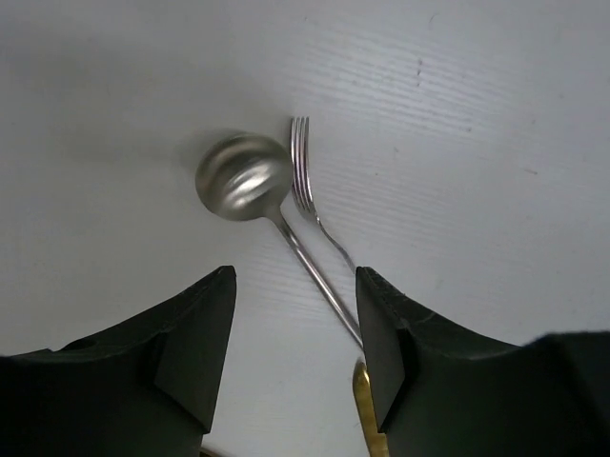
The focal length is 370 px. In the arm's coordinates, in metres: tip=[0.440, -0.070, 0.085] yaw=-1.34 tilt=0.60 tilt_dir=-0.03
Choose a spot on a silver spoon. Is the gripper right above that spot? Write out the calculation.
Silver spoon: at (244, 175)
Where the gripper would land: (277, 227)
Gap right in the image ~ -0.017 m
Gap up in the image ~ 0.034 m
Image right, in the arm's axes = (cos(yaw), sin(yaw)) = (cos(-1.34), sin(-1.34)) = (0.229, -0.973)
Image up, in the arm's axes = (-sin(yaw), cos(yaw)) = (0.973, 0.229)
Move = gap right * image right + gap up * image up = -0.017 * (0.229, -0.973) + 0.034 * (0.973, 0.229) = (0.029, 0.024) m
Target = tip + move = (0.440, -0.070) + (0.029, 0.024) = (0.469, -0.046) m
Distance to move = sqrt(0.029**2 + 0.024**2) = 0.038 m
Lined up (within 0.02 m)? 0.038 >= 0.02, so no
